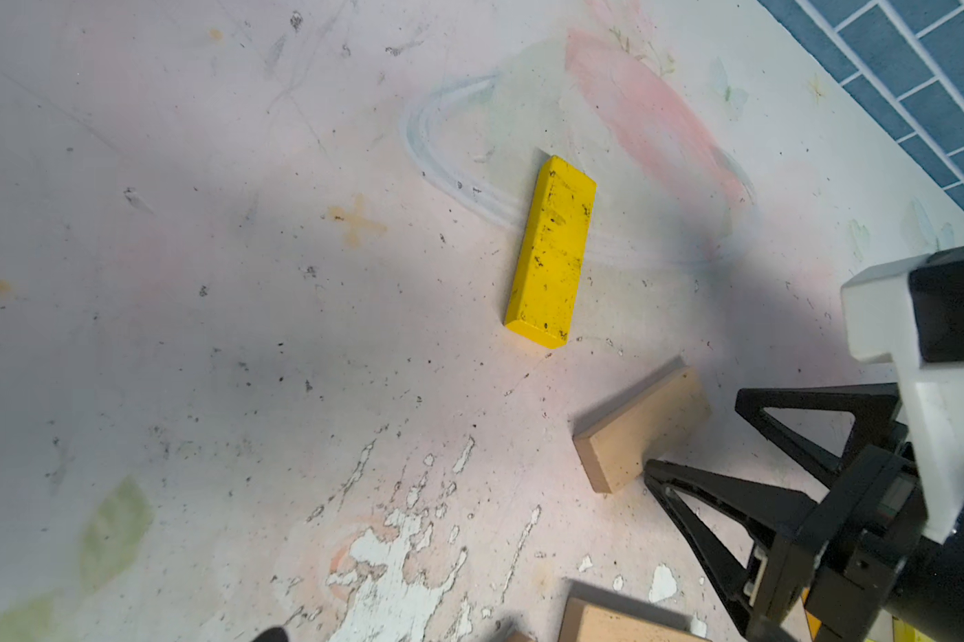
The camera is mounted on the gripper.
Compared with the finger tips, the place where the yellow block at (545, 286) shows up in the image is higher.
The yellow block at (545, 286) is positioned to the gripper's right.
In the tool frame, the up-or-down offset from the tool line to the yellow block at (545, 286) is 0.019 metres up.
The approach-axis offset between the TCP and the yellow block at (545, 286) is 0.157 metres.
